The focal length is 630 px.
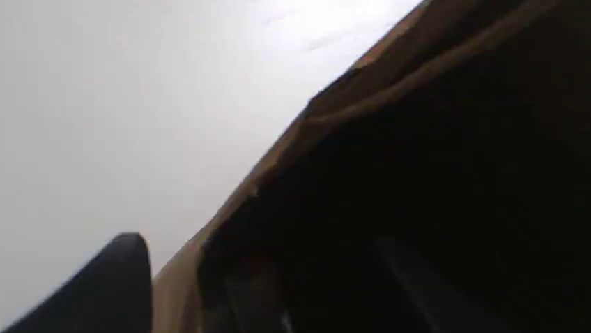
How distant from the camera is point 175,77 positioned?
42.6 centimetres

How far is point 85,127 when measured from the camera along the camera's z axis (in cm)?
39.3

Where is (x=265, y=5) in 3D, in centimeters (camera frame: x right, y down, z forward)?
(-2.2, -12.3, 47.1)

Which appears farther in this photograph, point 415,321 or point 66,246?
point 66,246

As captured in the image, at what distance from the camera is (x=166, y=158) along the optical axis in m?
0.406

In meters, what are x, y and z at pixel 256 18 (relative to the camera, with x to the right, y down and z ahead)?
(-0.029, -0.111, 0.464)

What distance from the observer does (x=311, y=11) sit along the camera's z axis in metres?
0.484

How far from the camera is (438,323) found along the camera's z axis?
0.088 m

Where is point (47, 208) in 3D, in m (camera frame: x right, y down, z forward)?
(-0.148, 0.025, 0.369)

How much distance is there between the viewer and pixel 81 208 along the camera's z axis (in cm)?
37.6

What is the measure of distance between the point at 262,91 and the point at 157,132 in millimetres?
83

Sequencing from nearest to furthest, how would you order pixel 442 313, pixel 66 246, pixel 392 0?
pixel 442 313 < pixel 66 246 < pixel 392 0

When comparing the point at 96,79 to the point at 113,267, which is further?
the point at 96,79

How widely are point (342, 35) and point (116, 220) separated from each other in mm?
225

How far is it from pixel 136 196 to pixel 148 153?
0.029 meters

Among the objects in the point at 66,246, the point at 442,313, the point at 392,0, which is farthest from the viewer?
the point at 392,0

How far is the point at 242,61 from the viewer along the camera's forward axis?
449mm

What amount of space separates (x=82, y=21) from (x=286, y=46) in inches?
5.81

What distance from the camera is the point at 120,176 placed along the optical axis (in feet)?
1.282

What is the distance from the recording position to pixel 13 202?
36.3 centimetres

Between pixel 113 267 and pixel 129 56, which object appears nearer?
pixel 113 267

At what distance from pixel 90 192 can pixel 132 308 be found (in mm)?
295

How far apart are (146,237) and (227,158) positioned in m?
0.075
